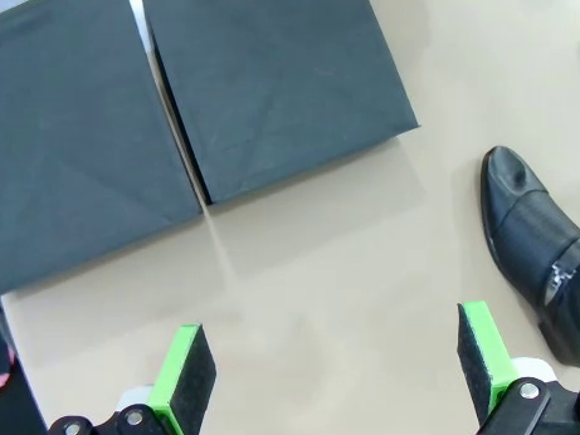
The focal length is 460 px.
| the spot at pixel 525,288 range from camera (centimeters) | 43.6 |
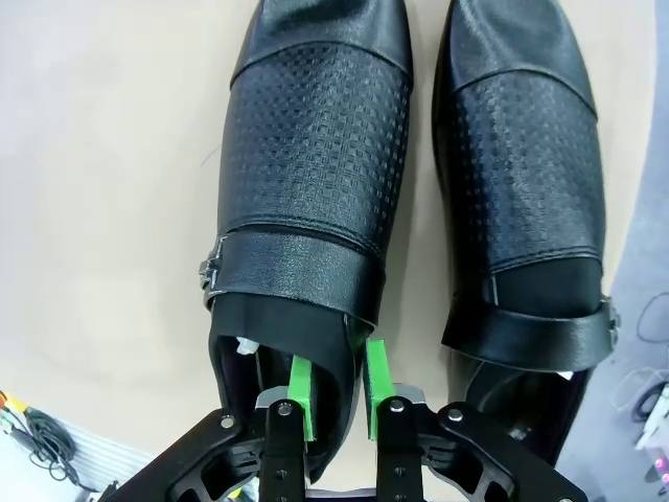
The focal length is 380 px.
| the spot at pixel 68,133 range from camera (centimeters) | 20.3 |
